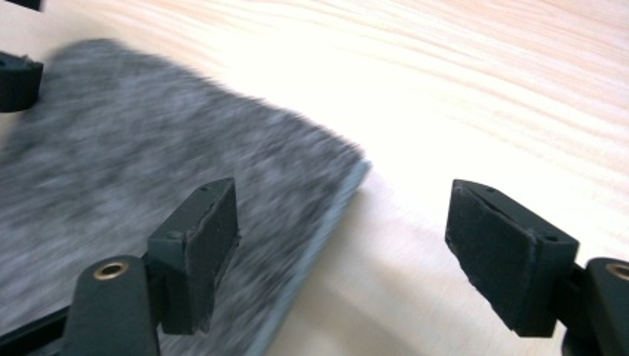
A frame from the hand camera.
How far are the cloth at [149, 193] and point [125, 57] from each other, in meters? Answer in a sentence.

The cloth at [149, 193] and point [125, 57] sit about 0.10 meters from each other.

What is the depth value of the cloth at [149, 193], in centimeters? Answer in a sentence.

The cloth at [149, 193] appears at a camera distance of 15 centimeters.

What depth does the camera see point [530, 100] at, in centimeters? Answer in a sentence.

The range from the camera to point [530, 100] is 16 centimeters.

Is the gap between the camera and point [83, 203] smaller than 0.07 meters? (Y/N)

N

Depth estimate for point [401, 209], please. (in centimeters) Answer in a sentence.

The distance from the camera to point [401, 209] is 14 centimeters.

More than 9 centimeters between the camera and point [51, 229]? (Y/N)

Y

